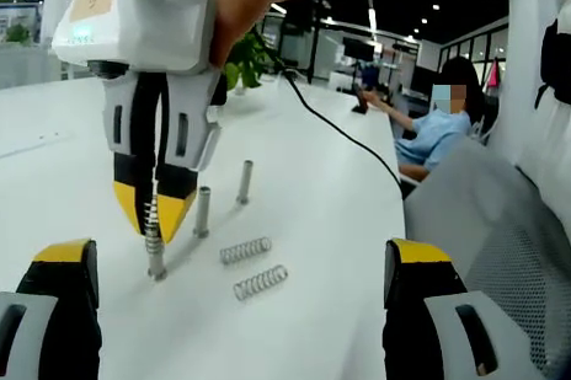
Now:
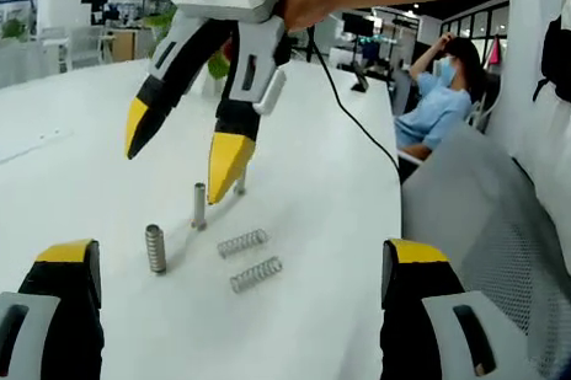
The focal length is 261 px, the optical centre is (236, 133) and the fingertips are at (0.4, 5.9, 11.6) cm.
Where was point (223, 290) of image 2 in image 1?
[226, 296]
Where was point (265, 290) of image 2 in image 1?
[268, 296]
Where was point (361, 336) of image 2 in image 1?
[363, 338]
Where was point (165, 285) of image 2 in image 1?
[165, 290]
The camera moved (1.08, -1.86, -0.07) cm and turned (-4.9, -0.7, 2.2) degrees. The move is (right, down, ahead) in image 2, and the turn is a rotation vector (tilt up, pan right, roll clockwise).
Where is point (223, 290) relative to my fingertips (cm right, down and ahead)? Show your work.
Match in image 1: (226, 296)
Lens distortion: large, but it has little effect on this depth
With the camera's turn undone = (226, 296) rotated by (4.9, 0.7, -2.2) degrees = (235, 267)
Disparity in y = 267 − 290 = -23 px
Pixels from centre = 267 − 133 = 134 px
Depth = (focal length × move down − pixels from centre × move ahead) ÷ disparity = (261 × (-1.86) − 134 × (-0.07)) ÷ (-23) = (-485.46 − (-9.38)) ÷ (-23) = -476.08 ÷ (-23) = 20.7 cm
Right of the camera ≈ -1.2 cm
Down from the camera ≈ 14.4 cm
Offset = (right, down, depth) − fingertips = (-1.2, 14.4, 20.7) − (0.4, 5.9, 11.6) = (-1.6, 8.5, 9.1) cm
Is that point where the fingertips would close? no
